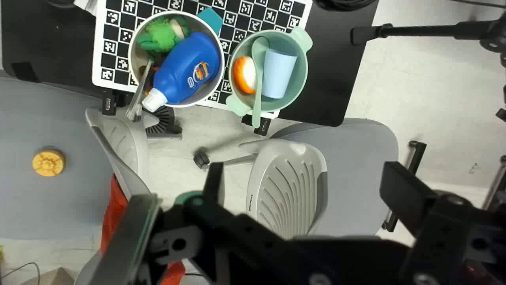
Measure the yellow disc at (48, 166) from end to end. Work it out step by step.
Real span ≈ 7.4 cm
Endpoints: (48, 150), (48, 176)
Apparent span = 176 − 150 = 26 px
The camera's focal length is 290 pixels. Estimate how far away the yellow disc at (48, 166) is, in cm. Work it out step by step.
Depth = focal length × real span / apparent span = 290 × 7.4 / 26 = 82.5 cm
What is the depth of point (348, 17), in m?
0.52
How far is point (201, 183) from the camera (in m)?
1.42
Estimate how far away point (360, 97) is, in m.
1.40
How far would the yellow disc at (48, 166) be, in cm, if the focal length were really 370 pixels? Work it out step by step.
Depth = focal length × real span / apparent span = 370 × 7.4 / 26 = 105.3 cm
